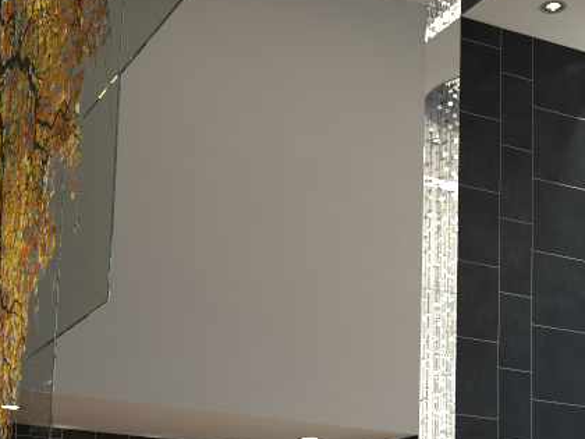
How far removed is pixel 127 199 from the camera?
771cm

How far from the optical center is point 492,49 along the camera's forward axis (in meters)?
9.42

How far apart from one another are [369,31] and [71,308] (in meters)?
6.11

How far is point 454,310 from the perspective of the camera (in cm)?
863

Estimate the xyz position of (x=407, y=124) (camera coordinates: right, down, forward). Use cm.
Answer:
(81, -64, 888)

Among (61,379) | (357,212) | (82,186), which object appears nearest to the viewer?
(82,186)

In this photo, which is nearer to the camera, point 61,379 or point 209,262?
point 61,379

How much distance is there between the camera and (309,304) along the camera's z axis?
319 inches

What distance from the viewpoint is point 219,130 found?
321 inches

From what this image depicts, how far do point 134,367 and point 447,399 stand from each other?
2325 millimetres

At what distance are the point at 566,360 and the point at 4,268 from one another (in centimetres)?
594

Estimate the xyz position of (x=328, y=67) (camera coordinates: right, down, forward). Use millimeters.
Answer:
(237, -1010, 8688)

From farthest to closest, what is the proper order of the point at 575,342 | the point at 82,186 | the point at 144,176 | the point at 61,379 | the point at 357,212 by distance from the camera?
the point at 575,342
the point at 357,212
the point at 144,176
the point at 61,379
the point at 82,186

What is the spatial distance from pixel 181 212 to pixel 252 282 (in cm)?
64

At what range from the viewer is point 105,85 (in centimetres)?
314

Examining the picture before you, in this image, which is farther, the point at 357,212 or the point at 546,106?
the point at 546,106

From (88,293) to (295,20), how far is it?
232 inches

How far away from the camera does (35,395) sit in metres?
3.33

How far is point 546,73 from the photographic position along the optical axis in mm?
9613

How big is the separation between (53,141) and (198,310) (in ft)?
13.9

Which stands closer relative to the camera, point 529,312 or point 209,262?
point 209,262

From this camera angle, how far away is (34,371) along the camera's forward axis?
3.38 m

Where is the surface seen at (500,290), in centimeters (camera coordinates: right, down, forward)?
(151, 53, 887)
